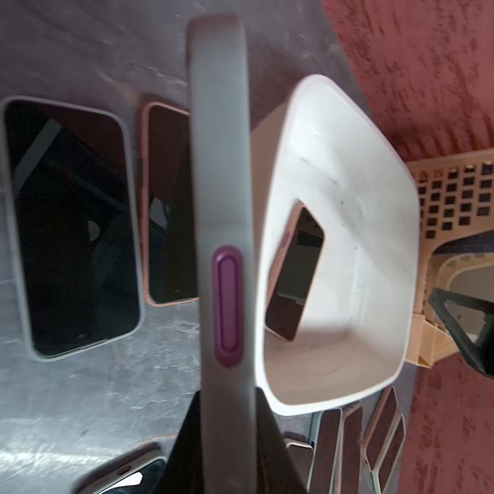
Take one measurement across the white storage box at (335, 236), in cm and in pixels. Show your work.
Physical span ~ 29.0 cm
Endpoints: (333, 83), (339, 405)
Span in the image = sqrt((339 - 333)**2 + (405 - 83)**2) = 322 px
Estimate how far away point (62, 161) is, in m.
0.176
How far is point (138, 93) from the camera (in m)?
0.214
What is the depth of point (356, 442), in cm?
47.2
